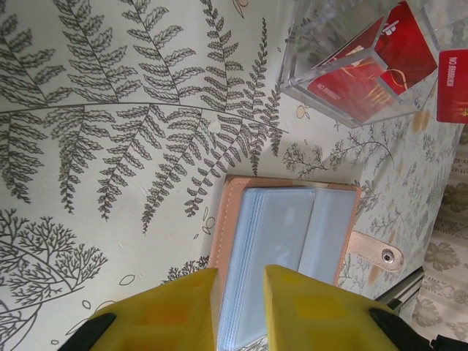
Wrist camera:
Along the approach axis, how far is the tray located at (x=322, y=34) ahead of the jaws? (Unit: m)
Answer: Approximately 0.105 metres.
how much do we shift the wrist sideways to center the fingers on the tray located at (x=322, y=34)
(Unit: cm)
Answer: That's 4.5 centimetres to the right.
